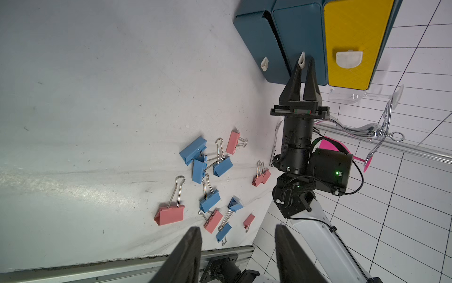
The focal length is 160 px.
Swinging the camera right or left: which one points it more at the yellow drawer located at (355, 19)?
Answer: right
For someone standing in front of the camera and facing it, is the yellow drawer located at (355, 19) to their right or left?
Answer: left
